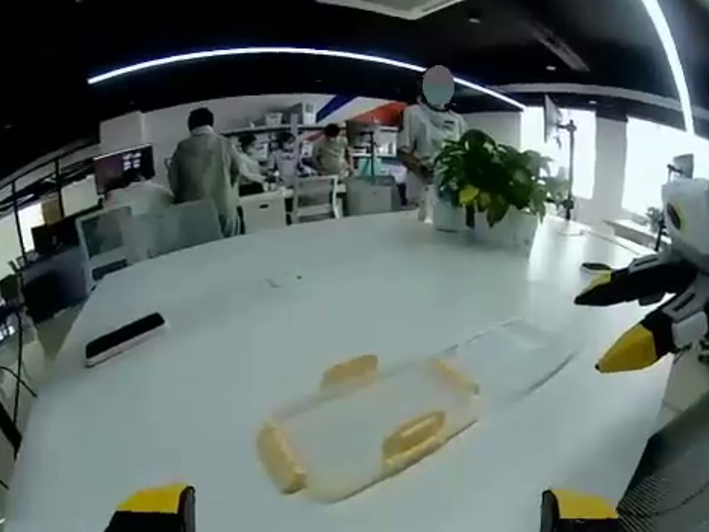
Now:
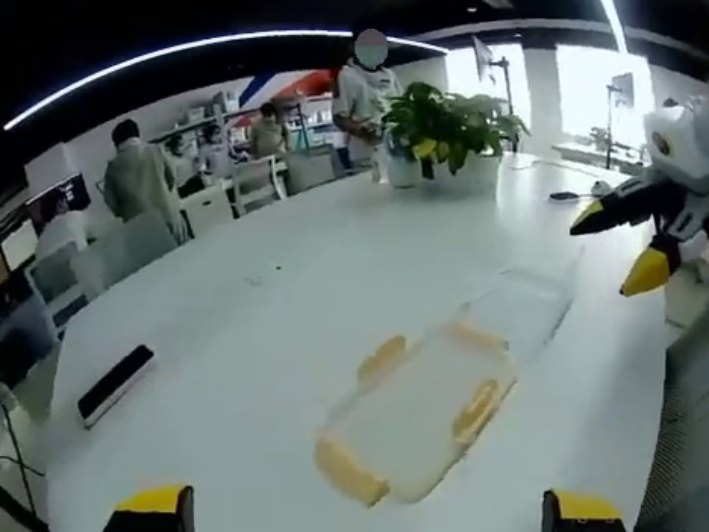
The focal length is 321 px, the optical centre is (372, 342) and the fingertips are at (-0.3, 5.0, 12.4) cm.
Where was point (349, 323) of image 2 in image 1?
[339, 337]
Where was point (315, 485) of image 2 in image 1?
[248, 462]
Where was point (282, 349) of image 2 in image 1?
[272, 345]
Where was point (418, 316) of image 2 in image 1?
[406, 346]
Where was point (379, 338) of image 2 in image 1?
[359, 356]
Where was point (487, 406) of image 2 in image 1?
[428, 438]
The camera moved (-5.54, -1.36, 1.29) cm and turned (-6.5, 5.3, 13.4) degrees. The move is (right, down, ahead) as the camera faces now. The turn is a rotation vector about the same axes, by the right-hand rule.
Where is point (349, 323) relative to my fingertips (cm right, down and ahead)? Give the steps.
In image 1: (339, 337)
Lens distortion: small
Corrected for the turn = (339, 337) rotated by (6.5, -5.3, -13.4) degrees = (304, 312)
Parallax in x = 304 − 349 = -45 px
Pixels from centre = 304 − 372 = -68 px
Depth = (focal length × move right − pixels from centre × move ahead) ÷ parallax = (321 × (-5.54) − (-68) × 1.29) ÷ (-45) = (-1778.34 − (-87.72)) ÷ (-45) = -1690.62 ÷ (-45) = 37.6 cm
Right of the camera = (x − centre x) × depth ÷ focal length = (349 − 372) × 37.6 ÷ 321 = -2.7 cm
Down from the camera = (y − centre y) × depth ÷ focal length = (323 − 342) × 37.6 ÷ 321 = -2.2 cm
Offset = (right, down, depth) − fingertips = (-2.7, -2.2, 37.6) − (-0.3, 5.0, 12.4) = (-2.4, -7.2, 25.2) cm
Between the fingers? no
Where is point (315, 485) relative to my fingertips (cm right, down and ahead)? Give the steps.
In image 1: (248, 462)
Lens distortion: too large to triangulate
Estimated depth ≈ 22.2 cm
Right of the camera ≈ -4.2 cm
Down from the camera ≈ 10.8 cm
Offset = (right, down, depth) − fingertips = (-4.2, 10.8, 22.2) − (-0.3, 5.0, 12.4) = (-3.9, 5.8, 9.8) cm
Between the fingers? no
